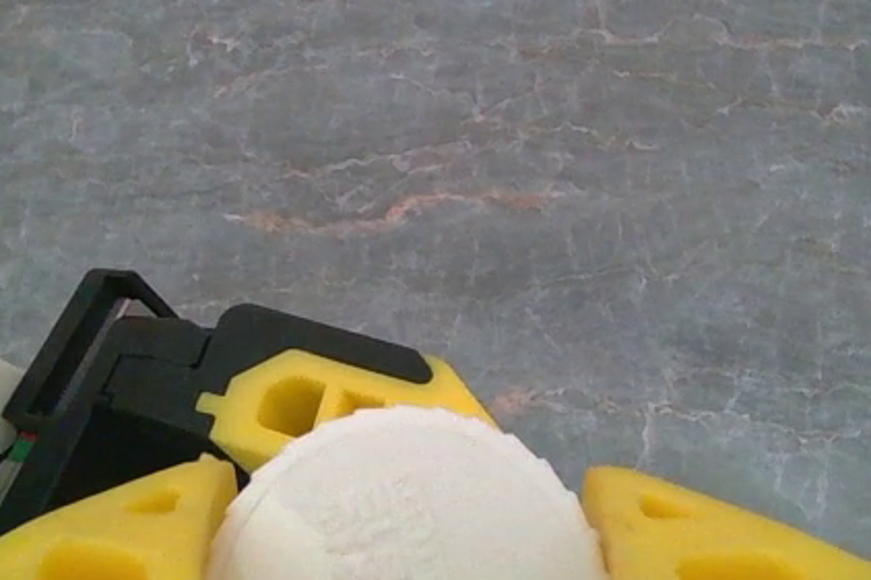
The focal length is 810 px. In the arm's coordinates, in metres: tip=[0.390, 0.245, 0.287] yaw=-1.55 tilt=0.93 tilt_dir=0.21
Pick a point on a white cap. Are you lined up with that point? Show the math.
White cap: pixel (409, 545)
Going straight down, the gripper lands at: (424, 511)
Error right in the image ≈ 0.003 m
Error up in the image ≈ -0.004 m
Image right, in the arm's axes = (cos(yaw), sin(yaw)) = (cos(-1.55), sin(-1.55)) = (0.021, -1.000)
Image up, in the arm's axes = (-sin(yaw), cos(yaw)) = (1.000, 0.021)
Move = error right * image right + error up * image up = 0.003 * (0.021, -1.000) + (-0.004) * (1.000, 0.021) = (-0.004, -0.003) m
Goal = tip + move = (0.390, 0.245) + (-0.004, -0.003) = (0.386, 0.242) m
Distance to move = sqrt((-0.004)^2 + (-0.003)^2) = 0.005 m
Lined up (within 0.02 m)? 0.005 < 0.02, so yes
